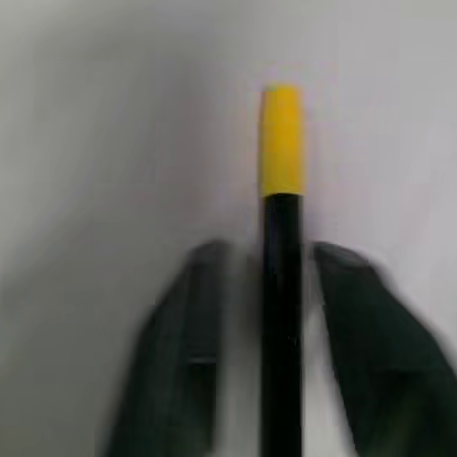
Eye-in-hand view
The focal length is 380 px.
Q: narrower than 2.7 centimeters, the cap?
a) No
b) Yes
A: b
Q: Based on this photo, what's the distance between the marker and the cap?
a) 2.5 centimeters
b) 4.7 centimeters
A: b
Q: distance from camera to the marker?
a) 12.8 centimeters
b) 6.3 centimeters
c) 18.2 centimeters
d) 9.0 centimeters
A: d
Q: depth of the cap
a) 20.6 centimeters
b) 5.3 centimeters
c) 10.5 centimeters
A: c
